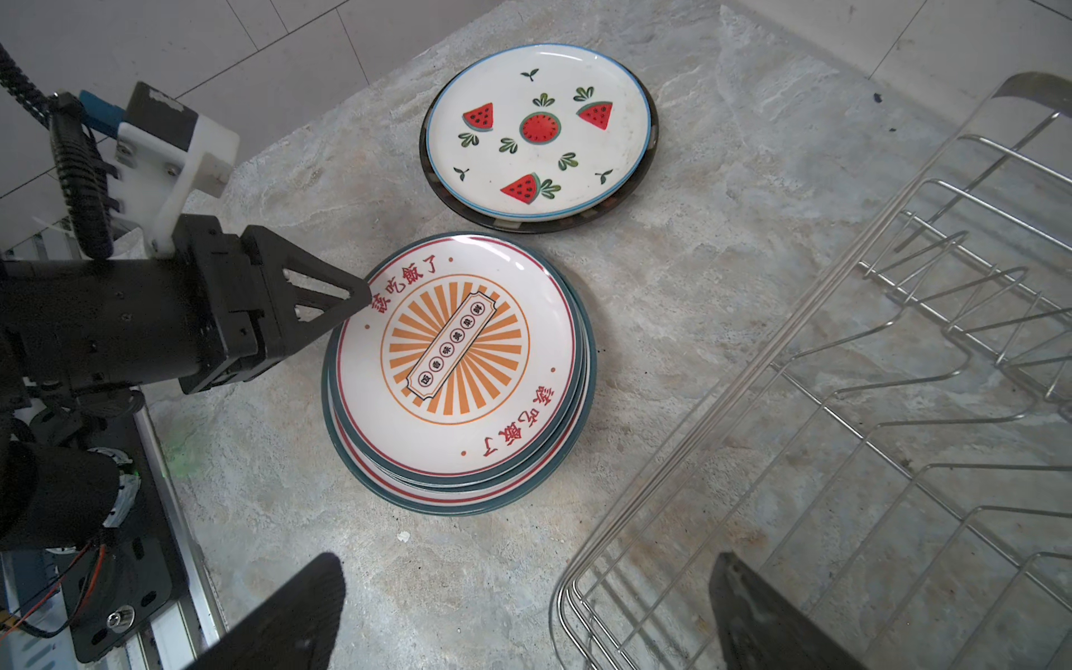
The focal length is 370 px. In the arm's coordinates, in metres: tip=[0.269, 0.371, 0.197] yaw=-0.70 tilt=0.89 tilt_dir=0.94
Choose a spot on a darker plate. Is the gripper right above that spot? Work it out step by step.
Darker plate: at (540, 225)
Spot straight below the gripper: (536, 554)
Error right in the picture ≈ 0.011 m
Error up in the picture ≈ 0.234 m
Picture right, in the arm's axes = (cos(yaw), sin(yaw)) = (cos(-0.70), sin(-0.70)) = (0.765, -0.644)
Picture up, in the arm's axes = (-sin(yaw), cos(yaw)) = (0.644, 0.765)
Move = error right × picture right + error up × picture up = 0.011 × (0.765, -0.644) + 0.234 × (0.644, 0.765) = (0.159, 0.172) m
Target = tip + move = (0.269, 0.371) + (0.159, 0.172) = (0.428, 0.543) m
Distance to move = √(0.159² + 0.172²) = 0.234 m
Lined up (within 0.02 m)? 0.234 ≥ 0.02, so no
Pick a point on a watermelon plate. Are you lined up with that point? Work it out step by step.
Watermelon plate: at (537, 127)
Spot straight below the gripper: (536, 554)
Error right in the picture ≈ 0.012 m
Error up in the picture ≈ 0.350 m
Picture right, in the arm's axes = (cos(yaw), sin(yaw)) = (cos(-0.70), sin(-0.70)) = (0.765, -0.644)
Picture up, in the arm's axes = (-sin(yaw), cos(yaw)) = (0.644, 0.765)
Move = error right × picture right + error up × picture up = 0.012 × (0.765, -0.644) + 0.350 × (0.644, 0.765) = (0.235, 0.260) m
Target = tip + move = (0.269, 0.371) + (0.235, 0.260) = (0.504, 0.631) m
Distance to move = √(0.235² + 0.260²) = 0.350 m
Lined up (within 0.02 m)? 0.350 ≥ 0.02, so no
